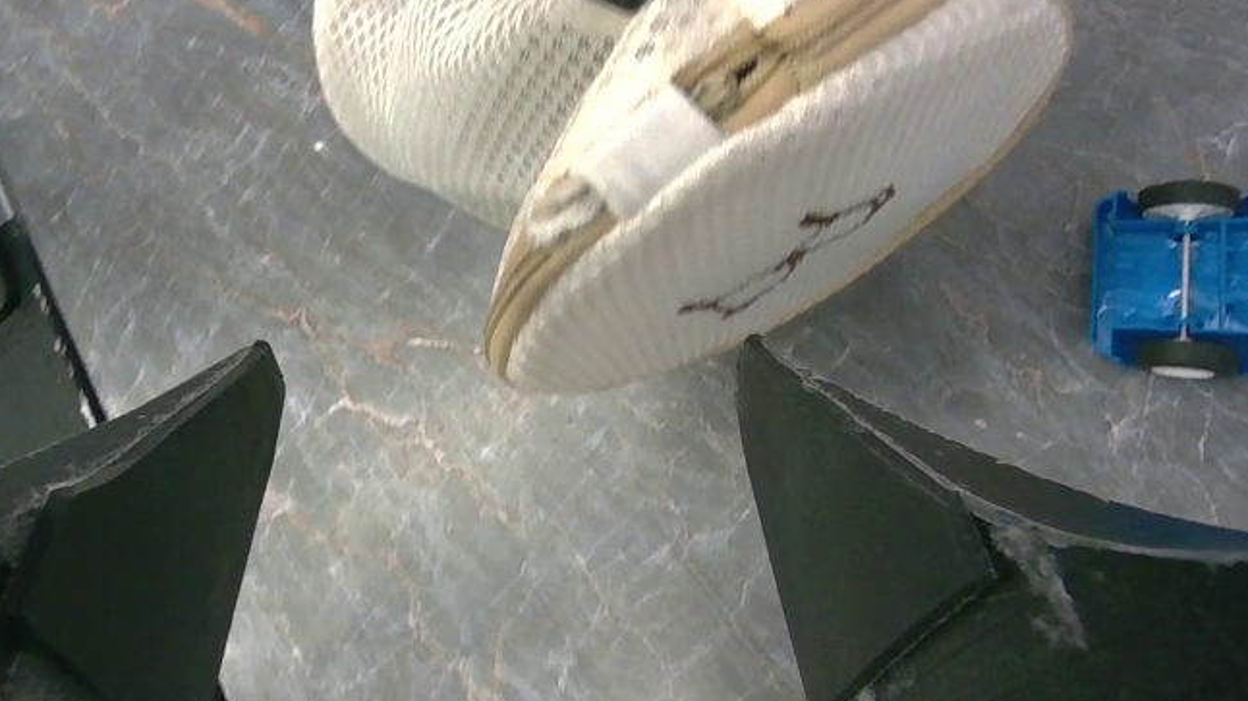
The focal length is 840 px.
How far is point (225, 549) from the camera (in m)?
0.120
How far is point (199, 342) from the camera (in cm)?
39.0
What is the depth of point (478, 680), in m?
0.311
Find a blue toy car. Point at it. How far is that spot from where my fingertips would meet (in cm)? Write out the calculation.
Where the fingertips would meet: at (506, 361), depth ≈ 15.0 cm
Blue toy car: at (1216, 259), depth ≈ 24.8 cm
Forward = object depth − fingertip depth = 24.8 − 15.0 = 9.8 cm
Right of the fingertips ≈ 21.2 cm
Down from the fingertips ≈ -1.9 cm
Distance = √(forward² + right² + down²) = √(9.8² + 21.2² + (-1.9)²) = 23.4 cm
